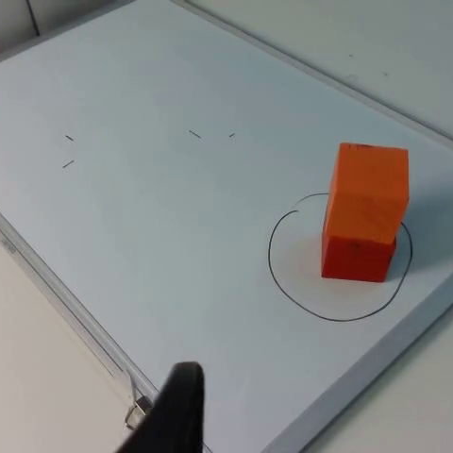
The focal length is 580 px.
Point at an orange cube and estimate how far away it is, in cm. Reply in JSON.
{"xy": [369, 189], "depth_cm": 40.4}
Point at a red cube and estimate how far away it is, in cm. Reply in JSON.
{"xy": [357, 258], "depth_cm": 45.3}
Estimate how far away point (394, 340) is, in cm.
44.0
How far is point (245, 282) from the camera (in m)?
0.480
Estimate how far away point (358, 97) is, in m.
0.636
